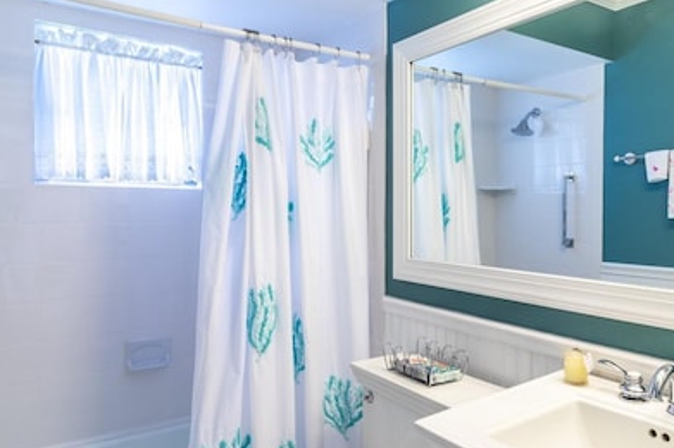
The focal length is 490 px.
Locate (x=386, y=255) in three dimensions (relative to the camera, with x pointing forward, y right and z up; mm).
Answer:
(2050, 220, -140)

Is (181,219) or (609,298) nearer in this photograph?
(609,298)

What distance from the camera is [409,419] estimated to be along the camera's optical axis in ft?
4.74

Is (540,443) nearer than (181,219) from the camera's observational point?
Yes

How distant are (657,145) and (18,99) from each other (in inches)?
93.6

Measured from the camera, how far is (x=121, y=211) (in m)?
2.38

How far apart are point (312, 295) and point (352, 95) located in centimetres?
83

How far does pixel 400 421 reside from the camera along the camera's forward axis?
1475mm

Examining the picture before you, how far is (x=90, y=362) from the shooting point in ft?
7.57

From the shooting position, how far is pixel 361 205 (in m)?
2.03

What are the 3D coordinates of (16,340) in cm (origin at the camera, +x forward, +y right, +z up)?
(218, -135, -50)

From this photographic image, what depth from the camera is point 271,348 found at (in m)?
1.78

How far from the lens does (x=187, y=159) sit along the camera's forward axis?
2.55 metres

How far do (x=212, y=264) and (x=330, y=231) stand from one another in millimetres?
496

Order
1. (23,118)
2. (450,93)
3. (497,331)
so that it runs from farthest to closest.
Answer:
(23,118), (450,93), (497,331)

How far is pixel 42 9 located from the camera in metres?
2.26

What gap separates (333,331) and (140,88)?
1.48m

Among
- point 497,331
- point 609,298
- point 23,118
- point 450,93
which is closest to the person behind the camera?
point 609,298

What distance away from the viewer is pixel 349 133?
2.02 meters

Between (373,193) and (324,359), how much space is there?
0.72 m

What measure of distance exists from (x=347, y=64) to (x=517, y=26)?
2.88 feet

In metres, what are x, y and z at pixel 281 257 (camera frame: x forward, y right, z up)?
(1.83, -0.20, -0.13)

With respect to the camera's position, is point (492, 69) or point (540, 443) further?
point (492, 69)
